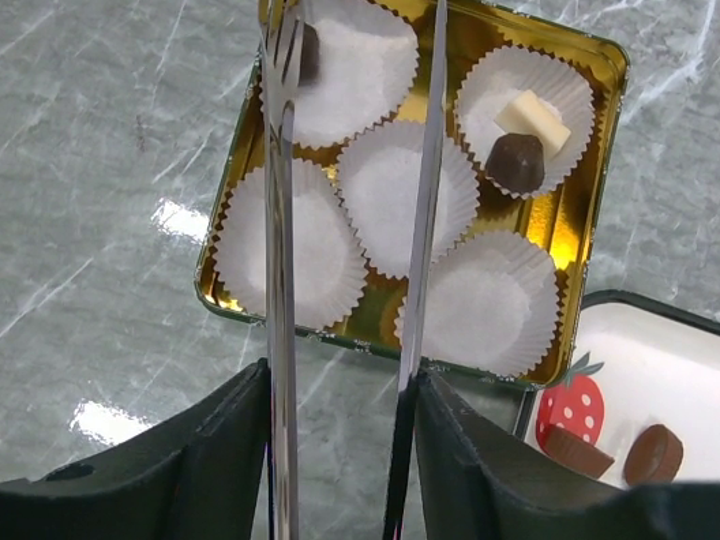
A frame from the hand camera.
Prompt: Sweeping sideways from the photo's centre, which direction gets you to the gold tin seen at (558, 221) before you hit the edge, right or left?
Response: Right

Prompt: After a left-right mirror of this image, would the part of the gold tin seen at (558, 221) sit in the left or right half?
Response: Left

